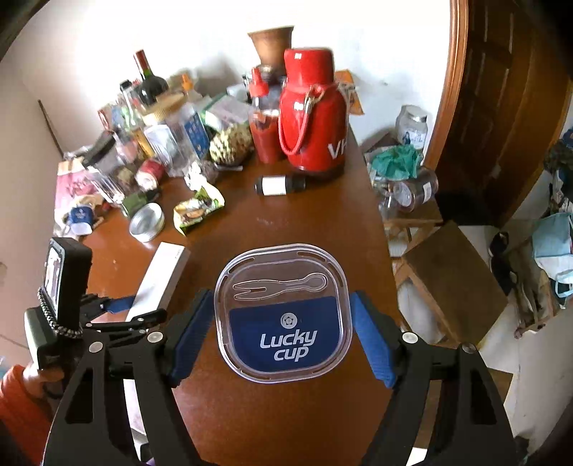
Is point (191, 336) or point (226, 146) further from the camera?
point (226, 146)

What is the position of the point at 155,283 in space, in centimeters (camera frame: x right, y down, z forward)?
(-16.7, 6.2, 25.5)

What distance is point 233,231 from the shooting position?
31.4 centimetres

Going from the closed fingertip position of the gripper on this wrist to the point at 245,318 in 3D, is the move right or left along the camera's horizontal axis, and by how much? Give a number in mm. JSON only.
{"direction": "left", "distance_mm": 19}

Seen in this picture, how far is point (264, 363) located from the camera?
0.101 meters

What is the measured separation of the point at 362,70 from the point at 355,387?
0.681 metres

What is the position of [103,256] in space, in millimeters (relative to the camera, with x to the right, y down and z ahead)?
(-361, 39, 338)

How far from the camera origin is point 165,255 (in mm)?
276

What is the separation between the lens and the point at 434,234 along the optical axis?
536mm

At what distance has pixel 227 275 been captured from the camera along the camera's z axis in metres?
0.115

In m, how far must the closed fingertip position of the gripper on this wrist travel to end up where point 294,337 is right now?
0.032

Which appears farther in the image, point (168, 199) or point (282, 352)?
point (168, 199)

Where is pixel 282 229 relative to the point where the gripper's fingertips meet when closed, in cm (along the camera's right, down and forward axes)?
(0.1, -4.6, 17.2)

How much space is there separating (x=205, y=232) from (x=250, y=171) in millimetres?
142

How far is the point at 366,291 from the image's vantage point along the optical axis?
0.770ft

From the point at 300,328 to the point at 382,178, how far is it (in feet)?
1.846

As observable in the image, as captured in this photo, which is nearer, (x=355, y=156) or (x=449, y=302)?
(x=355, y=156)

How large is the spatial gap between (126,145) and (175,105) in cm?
16.8

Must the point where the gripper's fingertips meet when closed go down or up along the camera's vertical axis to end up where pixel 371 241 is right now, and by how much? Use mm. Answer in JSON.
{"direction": "up", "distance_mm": 31}

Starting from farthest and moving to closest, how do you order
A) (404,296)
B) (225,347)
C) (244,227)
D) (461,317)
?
1. (404,296)
2. (461,317)
3. (244,227)
4. (225,347)

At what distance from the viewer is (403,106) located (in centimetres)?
50.6

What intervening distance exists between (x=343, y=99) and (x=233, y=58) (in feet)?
1.354

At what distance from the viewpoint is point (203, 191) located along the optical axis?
346mm

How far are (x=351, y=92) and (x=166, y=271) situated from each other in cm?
55.3

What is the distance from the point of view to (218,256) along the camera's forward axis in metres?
0.294

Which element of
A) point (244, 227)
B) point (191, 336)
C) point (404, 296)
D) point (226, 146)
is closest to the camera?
point (191, 336)

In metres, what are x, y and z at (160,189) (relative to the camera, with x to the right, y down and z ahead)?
(-0.249, -0.098, 0.398)
